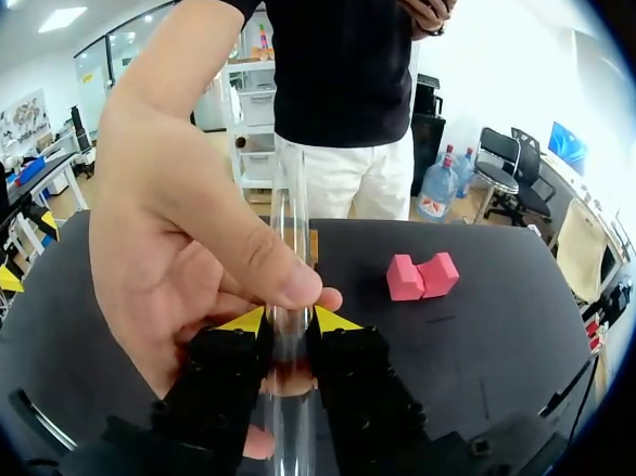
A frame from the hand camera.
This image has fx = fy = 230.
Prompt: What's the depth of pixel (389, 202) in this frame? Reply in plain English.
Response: As far as I can tell, pixel (389, 202) is 580 millimetres from the camera.

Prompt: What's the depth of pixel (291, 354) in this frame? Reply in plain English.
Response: The z-distance from the camera to pixel (291, 354) is 90 millimetres.

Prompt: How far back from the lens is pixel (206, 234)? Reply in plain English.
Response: The estimated depth of pixel (206, 234) from the camera is 71 millimetres.

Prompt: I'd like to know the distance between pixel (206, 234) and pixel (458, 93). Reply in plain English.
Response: Pixel (206, 234) and pixel (458, 93) sit about 2239 millimetres from each other.

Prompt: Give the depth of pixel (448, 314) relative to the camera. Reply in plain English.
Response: Pixel (448, 314) lies at roughly 246 millimetres from the camera.

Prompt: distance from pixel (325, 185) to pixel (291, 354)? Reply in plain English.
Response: Taking depth into account, pixel (325, 185) and pixel (291, 354) are 485 millimetres apart.

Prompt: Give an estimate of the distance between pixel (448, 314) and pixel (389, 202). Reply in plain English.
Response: Measured in 3D, the distance from pixel (448, 314) to pixel (389, 202) is 386 millimetres.

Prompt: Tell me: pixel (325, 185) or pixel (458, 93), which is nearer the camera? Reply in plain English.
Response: Between pixel (325, 185) and pixel (458, 93), the one that comes first in depth is pixel (325, 185).

